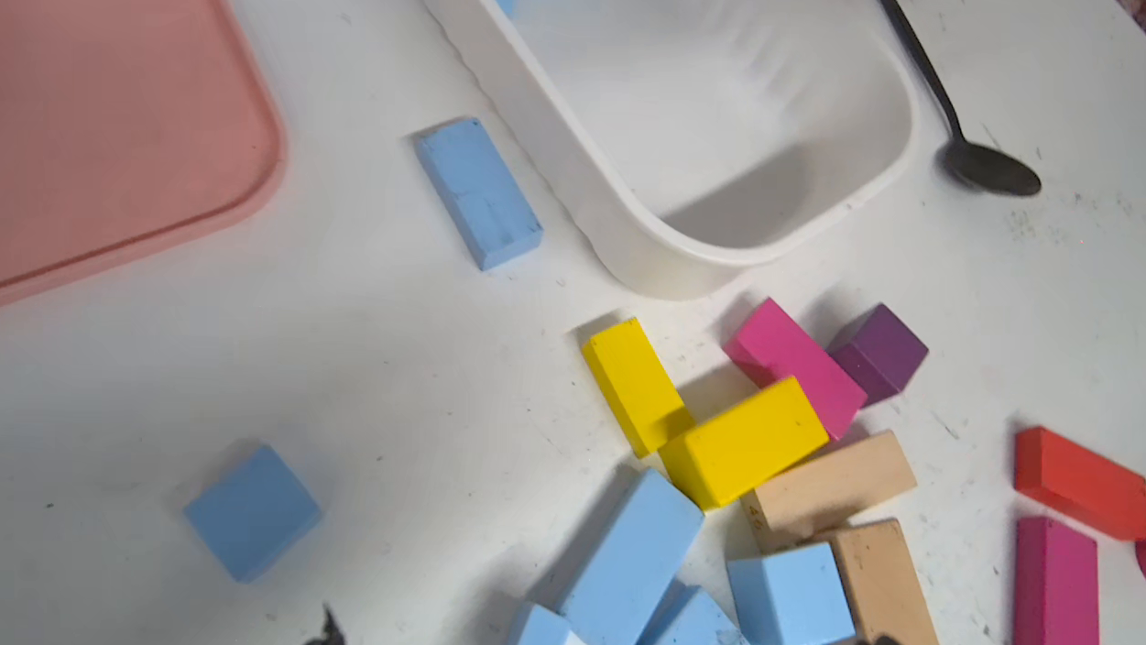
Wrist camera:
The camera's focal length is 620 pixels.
Which side border of the image, left or right, has more space between it and the blue cube at (792, 605)? left
If the blue cube at (792, 605) got shoved away from the light blue block at (609, 605), would it move to the right from the camera's view? yes
